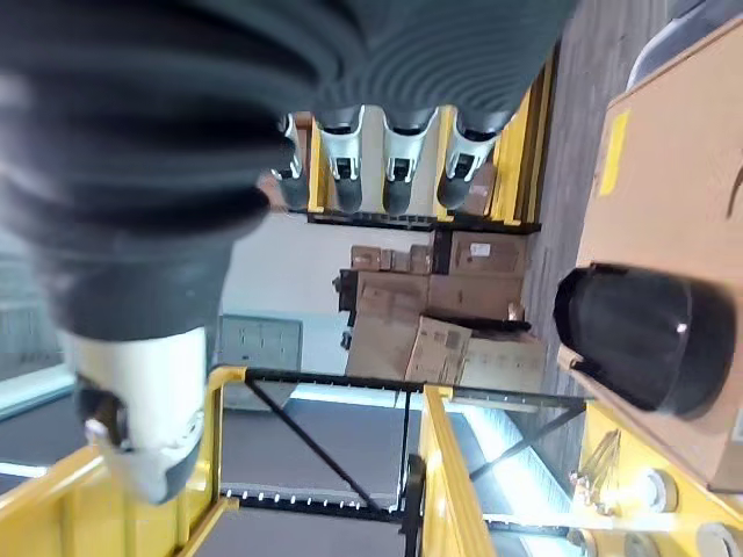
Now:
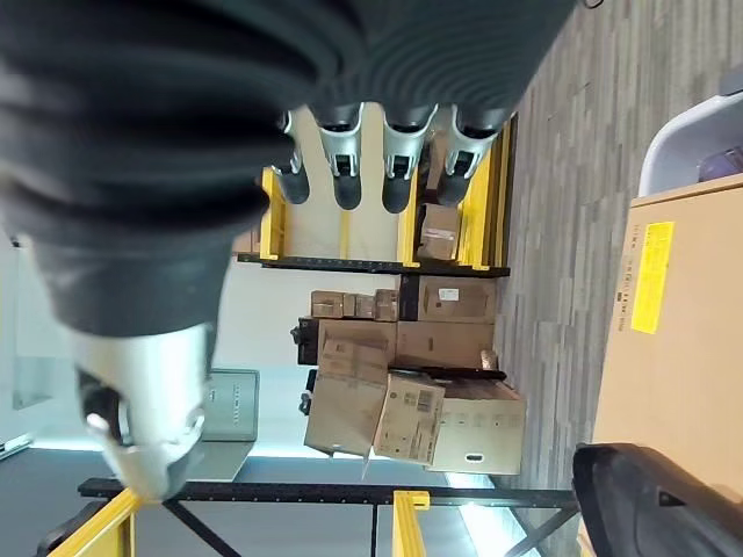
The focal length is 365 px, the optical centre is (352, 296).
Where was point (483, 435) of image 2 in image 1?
[505, 375]
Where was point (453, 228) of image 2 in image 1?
[487, 183]
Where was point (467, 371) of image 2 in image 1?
[494, 323]
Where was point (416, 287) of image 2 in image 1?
[448, 242]
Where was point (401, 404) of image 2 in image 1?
[430, 341]
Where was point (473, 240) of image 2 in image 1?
[506, 195]
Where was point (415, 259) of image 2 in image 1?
[449, 213]
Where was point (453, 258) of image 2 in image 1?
[486, 213]
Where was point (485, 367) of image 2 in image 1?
[512, 318]
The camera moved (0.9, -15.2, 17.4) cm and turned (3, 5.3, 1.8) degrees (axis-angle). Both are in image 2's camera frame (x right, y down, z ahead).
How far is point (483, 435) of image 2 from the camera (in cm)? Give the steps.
Match in image 1: (505, 375)
Lens distortion: small
Without the rotation = (505, 375) rotated by (-3, -5.3, -1.8) degrees = (471, 388)
Shift in y = 388 - 435 = -47 px
Pixels from centre = 388 - 296 = 92 px
Depth = (focal length * move down - pixels from centre * move ahead) / shift = (365 * (-15.2) - 92 * 17.4) / (-47) = (-5548 - 1600.8) / (-47) = -7148.8 / (-47) = 152.1 cm
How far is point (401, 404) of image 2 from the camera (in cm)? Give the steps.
Match in image 1: (430, 341)
Lens distortion: small
Without the rotation = (430, 341) rotated by (-3, -5.3, -1.8) degrees = (397, 358)
Shift in y = 358 - 404 = -46 px
Pixels from centre = 358 - 296 = 62 px
Depth = (focal length * move down - pixels from centre * move ahead) / shift = (365 * (-15.2) - 62 * 17.4) / (-46) = (-5548 - 1078.8) / (-46) = -6626.8 / (-46) = 144.1 cm
